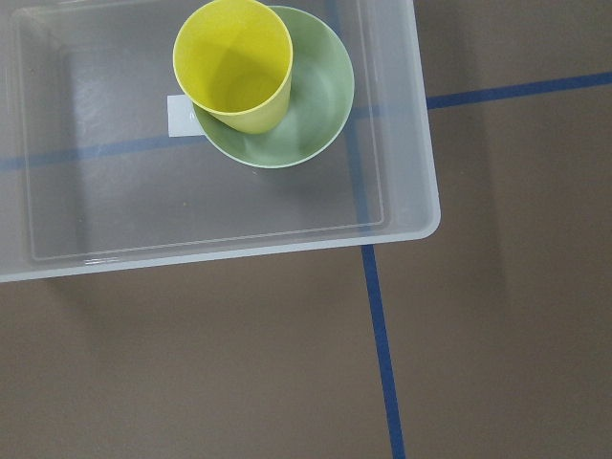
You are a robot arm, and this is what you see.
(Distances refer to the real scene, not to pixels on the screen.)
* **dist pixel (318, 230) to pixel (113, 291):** 17.3cm
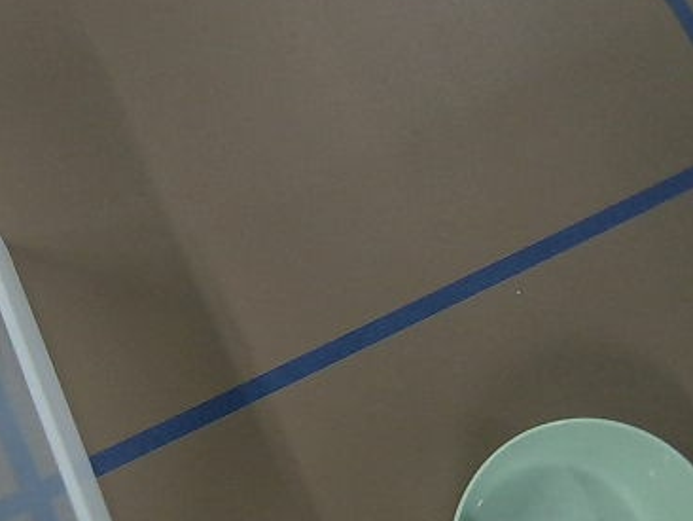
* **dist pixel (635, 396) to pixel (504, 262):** 8.8cm
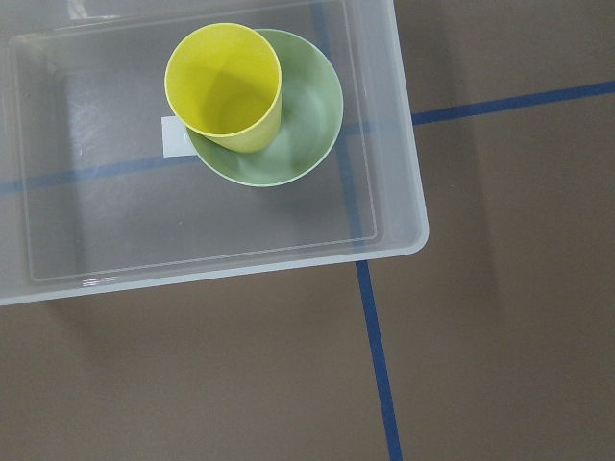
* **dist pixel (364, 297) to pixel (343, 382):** 7.0cm
